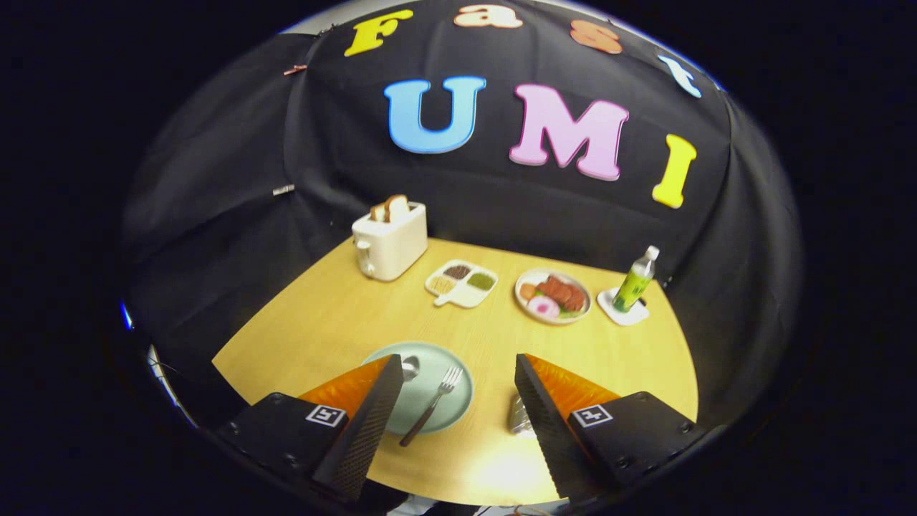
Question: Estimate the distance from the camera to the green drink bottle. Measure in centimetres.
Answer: approx. 41.3 cm

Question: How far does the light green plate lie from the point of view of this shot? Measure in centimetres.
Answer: approx. 32.9 cm

